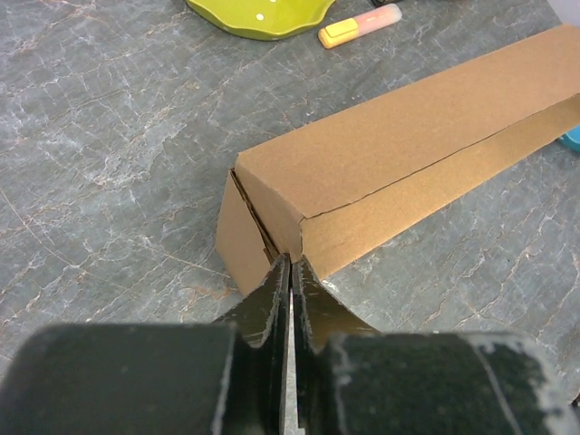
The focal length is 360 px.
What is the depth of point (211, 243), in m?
0.322
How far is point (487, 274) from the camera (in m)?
0.392
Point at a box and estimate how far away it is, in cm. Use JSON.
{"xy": [333, 188], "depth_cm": 15.7}
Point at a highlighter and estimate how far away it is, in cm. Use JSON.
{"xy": [345, 31], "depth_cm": 39.8}
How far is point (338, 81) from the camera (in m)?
0.400
